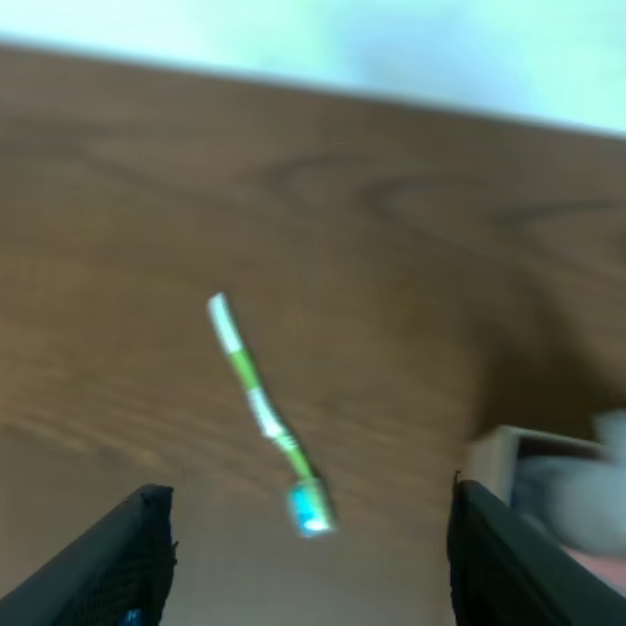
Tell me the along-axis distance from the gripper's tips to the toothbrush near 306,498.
about 0.220 m

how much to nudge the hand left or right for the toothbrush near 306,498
right by 0.006 m

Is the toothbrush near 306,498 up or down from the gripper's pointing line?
down

